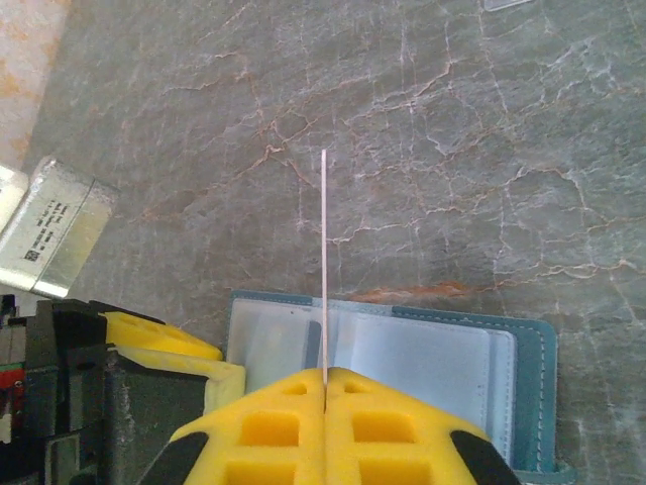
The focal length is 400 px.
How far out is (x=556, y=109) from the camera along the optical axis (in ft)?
0.461

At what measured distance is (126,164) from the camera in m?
0.328

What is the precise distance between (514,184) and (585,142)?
0.084 feet

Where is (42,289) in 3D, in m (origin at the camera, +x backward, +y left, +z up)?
(-0.140, 0.102, -0.018)

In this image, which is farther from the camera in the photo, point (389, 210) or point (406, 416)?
point (389, 210)

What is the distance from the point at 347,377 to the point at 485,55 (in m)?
0.143

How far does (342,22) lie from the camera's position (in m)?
0.211

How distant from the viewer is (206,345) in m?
0.207

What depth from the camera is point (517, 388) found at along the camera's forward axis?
4.96 inches

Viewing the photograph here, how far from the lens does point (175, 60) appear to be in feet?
1.025

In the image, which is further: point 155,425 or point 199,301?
point 199,301

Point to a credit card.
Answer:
(324, 252)

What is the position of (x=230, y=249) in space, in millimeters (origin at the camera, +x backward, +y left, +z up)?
(-230, 56, -6)

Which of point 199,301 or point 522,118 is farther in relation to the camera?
point 199,301

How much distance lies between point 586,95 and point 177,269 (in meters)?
0.235

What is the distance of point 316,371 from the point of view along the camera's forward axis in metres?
0.088

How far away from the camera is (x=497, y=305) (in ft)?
0.460

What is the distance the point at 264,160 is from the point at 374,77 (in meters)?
0.076
